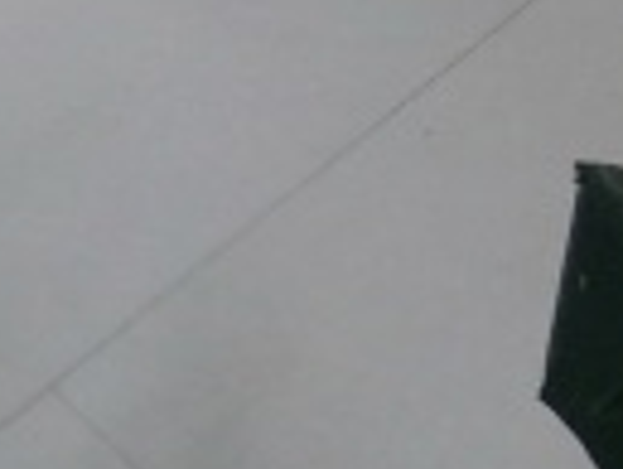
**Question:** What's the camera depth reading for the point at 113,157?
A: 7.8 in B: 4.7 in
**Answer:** A

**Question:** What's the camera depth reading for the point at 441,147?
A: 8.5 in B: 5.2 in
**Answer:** A

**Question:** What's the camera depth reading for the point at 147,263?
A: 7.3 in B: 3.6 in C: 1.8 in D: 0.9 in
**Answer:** A

